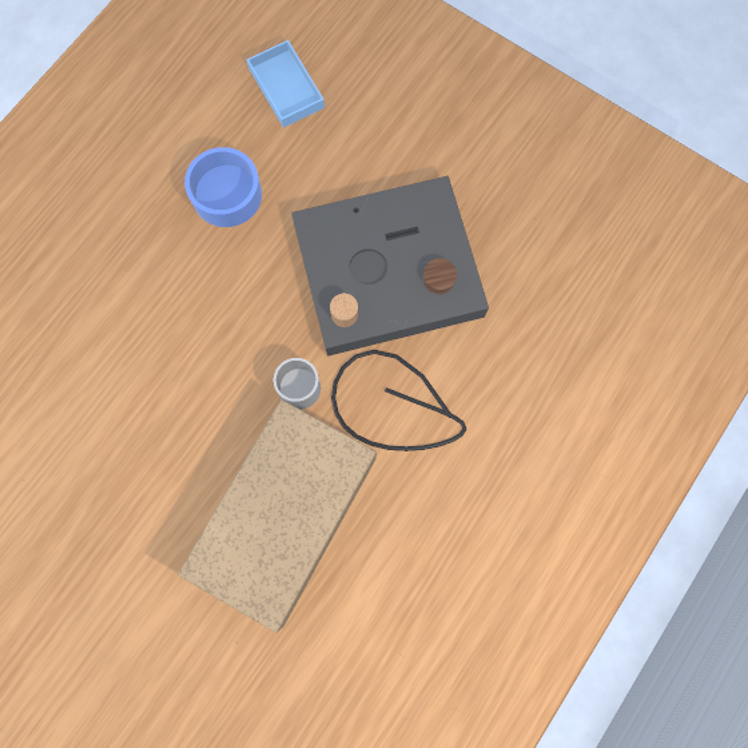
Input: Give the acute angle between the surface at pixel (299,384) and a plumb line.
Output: 90°
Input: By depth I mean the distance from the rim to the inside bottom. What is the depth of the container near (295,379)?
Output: 2.7 cm
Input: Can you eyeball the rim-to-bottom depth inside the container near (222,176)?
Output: 2.2 cm
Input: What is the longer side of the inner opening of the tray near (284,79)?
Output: 6.4 cm
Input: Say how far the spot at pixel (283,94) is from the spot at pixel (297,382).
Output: 26.2 cm
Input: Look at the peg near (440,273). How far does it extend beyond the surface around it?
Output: 1.1 cm
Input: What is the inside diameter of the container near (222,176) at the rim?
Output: 5.2 cm
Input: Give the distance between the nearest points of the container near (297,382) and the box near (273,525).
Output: 0.3 cm
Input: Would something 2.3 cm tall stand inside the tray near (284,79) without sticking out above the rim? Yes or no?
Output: no
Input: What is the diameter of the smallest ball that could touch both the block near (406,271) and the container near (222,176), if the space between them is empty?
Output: 3.4 cm
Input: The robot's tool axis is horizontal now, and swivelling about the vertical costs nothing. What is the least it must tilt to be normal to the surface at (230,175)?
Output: 90°
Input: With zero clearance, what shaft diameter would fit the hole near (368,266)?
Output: 3.1 cm
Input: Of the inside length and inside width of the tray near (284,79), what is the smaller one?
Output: 3.8 cm
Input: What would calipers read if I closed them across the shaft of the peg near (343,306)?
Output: 2.1 cm
